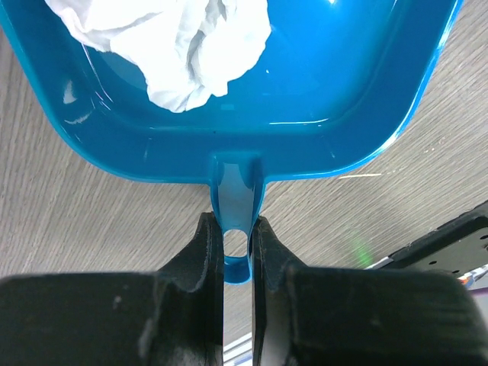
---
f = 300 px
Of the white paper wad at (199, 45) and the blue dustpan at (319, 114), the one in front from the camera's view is the white paper wad.
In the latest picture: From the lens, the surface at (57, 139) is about 4.8 inches away.
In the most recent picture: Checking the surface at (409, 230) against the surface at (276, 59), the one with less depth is the surface at (276, 59).
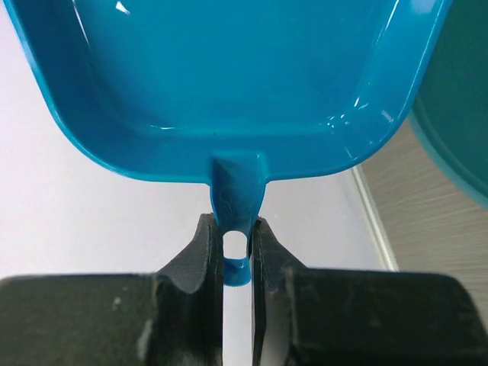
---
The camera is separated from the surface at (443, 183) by 17.2 inches.
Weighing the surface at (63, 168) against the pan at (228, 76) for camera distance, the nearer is the pan at (228, 76).
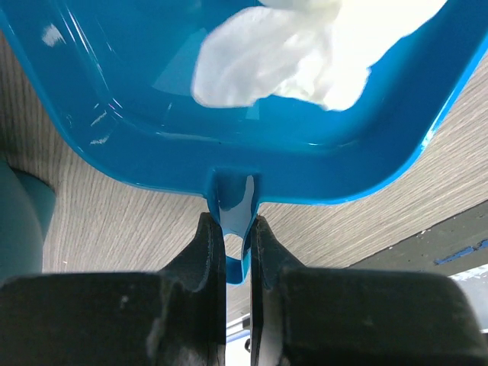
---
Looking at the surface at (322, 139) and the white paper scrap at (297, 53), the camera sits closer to the white paper scrap at (297, 53).
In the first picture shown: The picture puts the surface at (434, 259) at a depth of 9.6 inches.
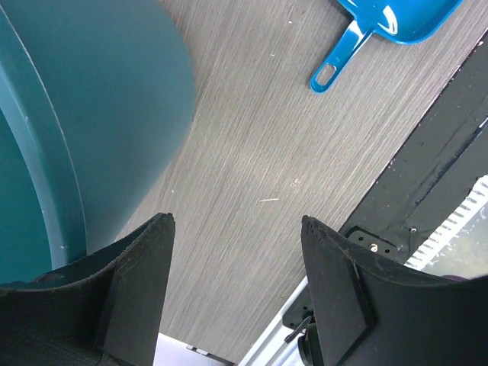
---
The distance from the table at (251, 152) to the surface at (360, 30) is 6.6 inches.
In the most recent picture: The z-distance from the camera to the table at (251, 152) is 14.0 inches.
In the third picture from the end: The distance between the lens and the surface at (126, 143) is 4.3 inches.
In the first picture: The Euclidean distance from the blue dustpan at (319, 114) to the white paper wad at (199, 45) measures 2.2 inches.
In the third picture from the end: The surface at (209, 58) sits 4.0 inches from the camera.
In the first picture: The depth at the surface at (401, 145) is 5.8 inches.
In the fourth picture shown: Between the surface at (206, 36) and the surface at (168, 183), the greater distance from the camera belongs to the surface at (168, 183).
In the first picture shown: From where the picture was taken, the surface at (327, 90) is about 4.5 inches away.
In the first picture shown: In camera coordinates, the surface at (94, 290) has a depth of 1.3 inches.
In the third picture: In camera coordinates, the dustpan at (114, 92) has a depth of 4.2 inches.
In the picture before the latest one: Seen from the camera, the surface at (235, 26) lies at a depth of 3.5 inches.
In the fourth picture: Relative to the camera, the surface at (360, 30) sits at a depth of 11.1 inches.
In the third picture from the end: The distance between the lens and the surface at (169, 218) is 17.6 inches.
